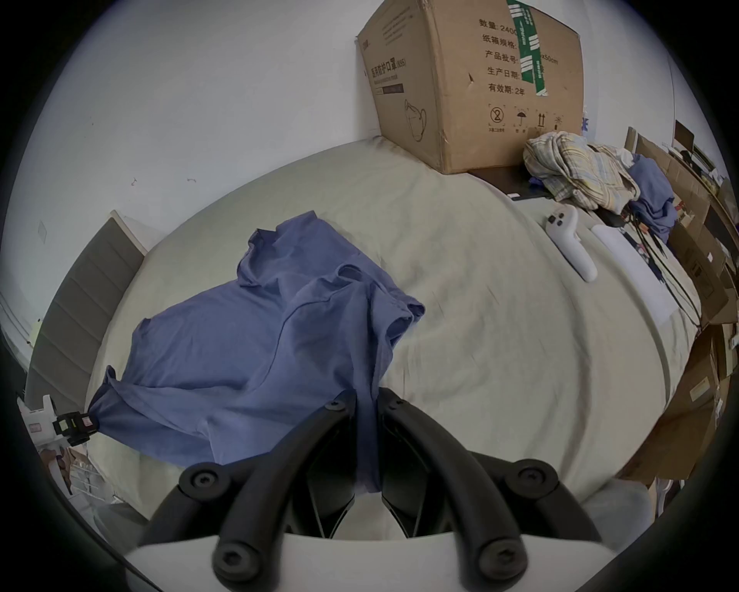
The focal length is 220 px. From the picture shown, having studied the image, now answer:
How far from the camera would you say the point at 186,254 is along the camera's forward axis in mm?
397

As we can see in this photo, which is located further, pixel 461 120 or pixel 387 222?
pixel 461 120

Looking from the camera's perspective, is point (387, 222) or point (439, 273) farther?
point (387, 222)

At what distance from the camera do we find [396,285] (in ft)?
0.66

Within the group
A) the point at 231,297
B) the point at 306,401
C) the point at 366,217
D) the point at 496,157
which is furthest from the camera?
the point at 496,157

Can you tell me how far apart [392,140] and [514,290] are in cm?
58.5

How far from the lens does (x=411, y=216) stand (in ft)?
0.87

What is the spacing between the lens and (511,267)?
0.600 feet

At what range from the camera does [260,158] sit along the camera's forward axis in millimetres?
757

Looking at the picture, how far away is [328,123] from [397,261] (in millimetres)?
897

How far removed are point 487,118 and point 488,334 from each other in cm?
48.4

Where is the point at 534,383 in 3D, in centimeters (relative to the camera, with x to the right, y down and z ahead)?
(11.6, 6.1, 11.9)

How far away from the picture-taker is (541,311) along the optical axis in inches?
5.84

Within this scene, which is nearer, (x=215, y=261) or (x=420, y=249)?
(x=420, y=249)

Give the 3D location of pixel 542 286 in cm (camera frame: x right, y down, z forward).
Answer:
(16.0, -1.0, 16.2)

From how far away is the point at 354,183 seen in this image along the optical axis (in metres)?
0.37

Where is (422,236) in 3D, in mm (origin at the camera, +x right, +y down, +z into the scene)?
(60, -68, 236)

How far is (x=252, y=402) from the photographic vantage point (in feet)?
0.49

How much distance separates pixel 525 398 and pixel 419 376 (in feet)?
0.26

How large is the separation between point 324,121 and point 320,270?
0.89 meters

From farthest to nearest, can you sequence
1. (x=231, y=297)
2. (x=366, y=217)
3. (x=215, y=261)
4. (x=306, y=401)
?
(x=215, y=261) > (x=366, y=217) > (x=231, y=297) > (x=306, y=401)

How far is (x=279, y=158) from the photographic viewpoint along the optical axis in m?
0.77

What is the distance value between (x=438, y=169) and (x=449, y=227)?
20.5 centimetres
